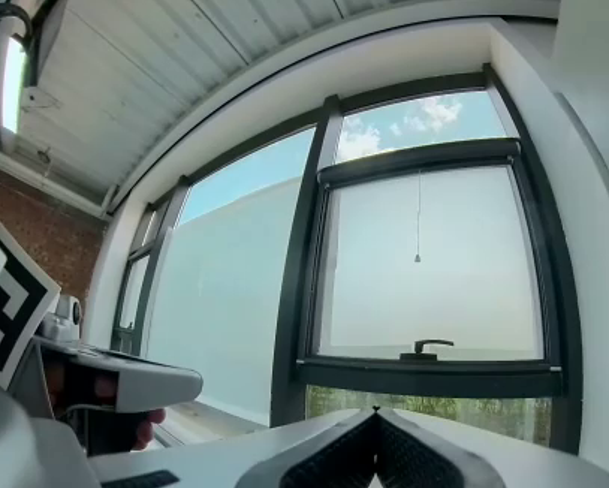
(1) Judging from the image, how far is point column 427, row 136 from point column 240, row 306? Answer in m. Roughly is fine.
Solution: around 1.22 m
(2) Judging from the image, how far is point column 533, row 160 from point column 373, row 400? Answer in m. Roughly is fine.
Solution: around 1.01 m
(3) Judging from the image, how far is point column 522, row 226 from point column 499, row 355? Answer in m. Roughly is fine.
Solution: around 0.45 m
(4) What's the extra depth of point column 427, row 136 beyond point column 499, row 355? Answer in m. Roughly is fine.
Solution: around 0.53 m
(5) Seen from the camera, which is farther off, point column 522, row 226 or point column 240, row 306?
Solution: point column 240, row 306
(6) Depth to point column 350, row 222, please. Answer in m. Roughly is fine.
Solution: around 0.96 m
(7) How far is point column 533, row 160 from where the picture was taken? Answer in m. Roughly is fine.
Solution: around 0.52 m
